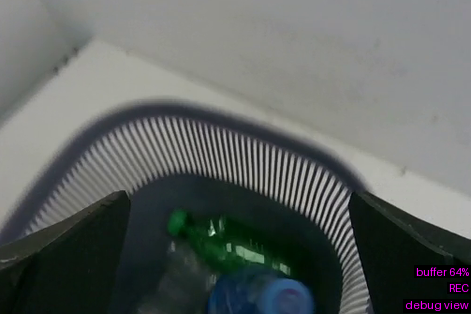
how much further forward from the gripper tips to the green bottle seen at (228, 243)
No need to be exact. 11 centimeters.
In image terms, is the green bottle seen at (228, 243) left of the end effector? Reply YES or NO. YES.
